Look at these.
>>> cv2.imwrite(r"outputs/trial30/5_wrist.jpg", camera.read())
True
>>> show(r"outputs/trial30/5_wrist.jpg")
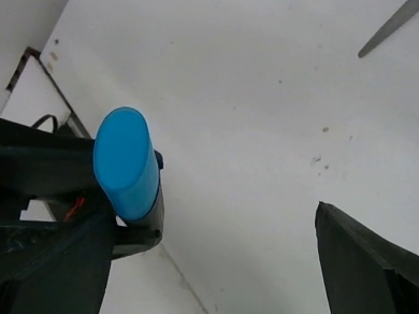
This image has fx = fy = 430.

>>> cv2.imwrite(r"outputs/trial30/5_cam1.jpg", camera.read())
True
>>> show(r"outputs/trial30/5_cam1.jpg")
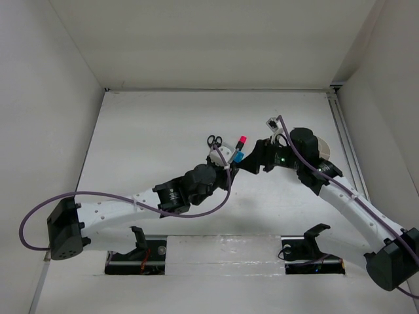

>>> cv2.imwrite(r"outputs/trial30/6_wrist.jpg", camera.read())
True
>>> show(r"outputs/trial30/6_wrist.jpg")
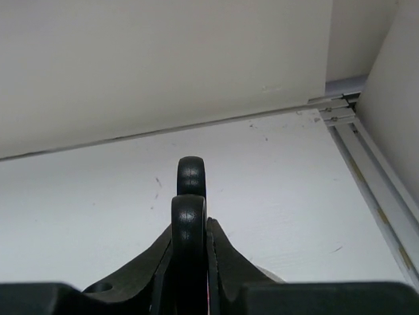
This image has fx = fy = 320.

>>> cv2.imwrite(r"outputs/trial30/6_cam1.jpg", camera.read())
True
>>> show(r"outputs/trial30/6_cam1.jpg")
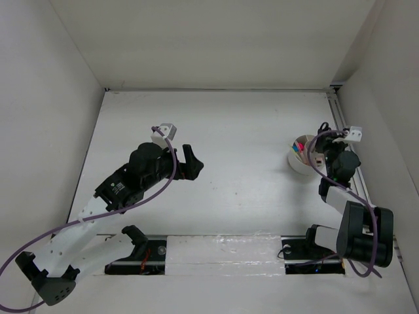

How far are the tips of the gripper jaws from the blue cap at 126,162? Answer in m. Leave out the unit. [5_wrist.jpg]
0.043
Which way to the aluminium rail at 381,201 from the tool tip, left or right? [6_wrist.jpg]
right
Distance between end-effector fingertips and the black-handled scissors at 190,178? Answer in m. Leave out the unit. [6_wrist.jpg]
0.042
